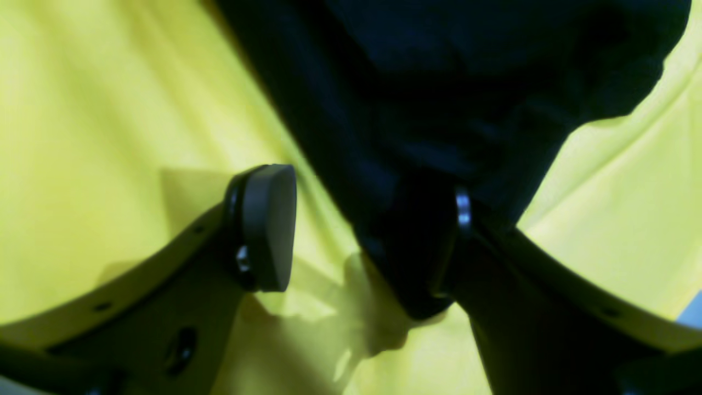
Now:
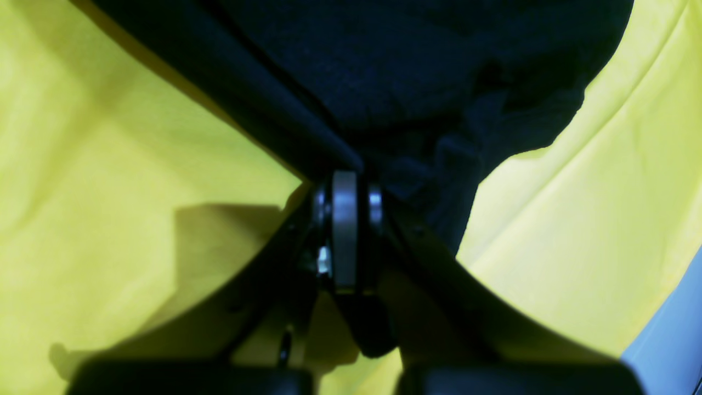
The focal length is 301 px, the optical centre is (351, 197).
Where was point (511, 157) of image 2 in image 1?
[587, 123]
